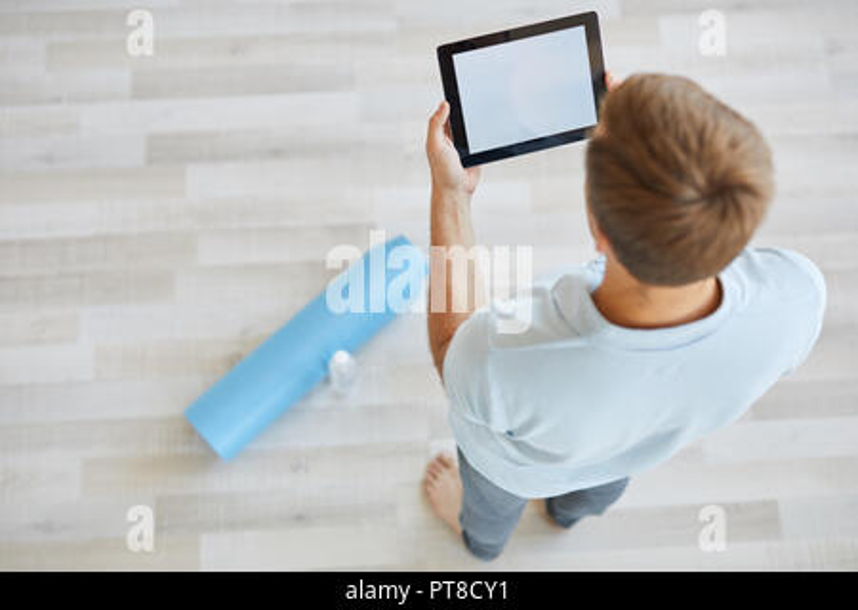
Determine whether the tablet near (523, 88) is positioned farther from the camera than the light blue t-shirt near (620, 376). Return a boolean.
True
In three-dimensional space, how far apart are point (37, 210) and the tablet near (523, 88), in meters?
1.39m.
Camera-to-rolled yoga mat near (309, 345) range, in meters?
2.47m.
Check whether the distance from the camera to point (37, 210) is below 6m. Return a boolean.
True
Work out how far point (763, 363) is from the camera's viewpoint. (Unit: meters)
1.45m.
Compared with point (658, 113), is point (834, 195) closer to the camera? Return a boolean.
False
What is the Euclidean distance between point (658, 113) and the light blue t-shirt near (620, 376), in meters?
0.32m.
